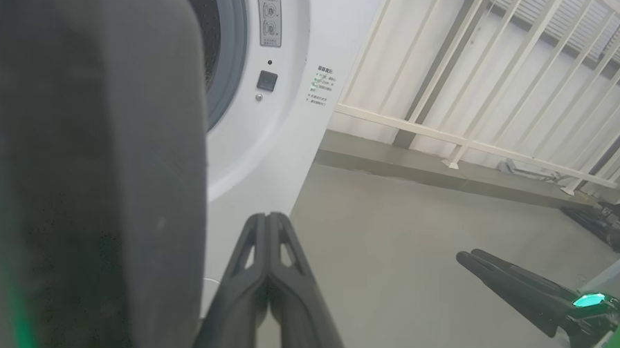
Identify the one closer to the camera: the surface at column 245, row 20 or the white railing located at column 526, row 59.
the surface at column 245, row 20
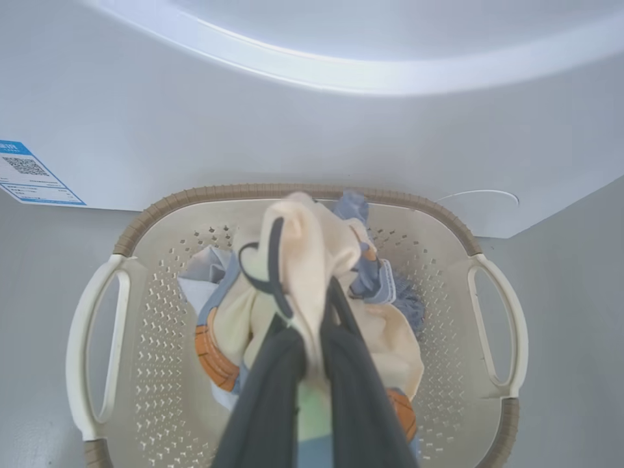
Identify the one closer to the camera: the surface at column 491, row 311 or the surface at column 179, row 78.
the surface at column 179, row 78
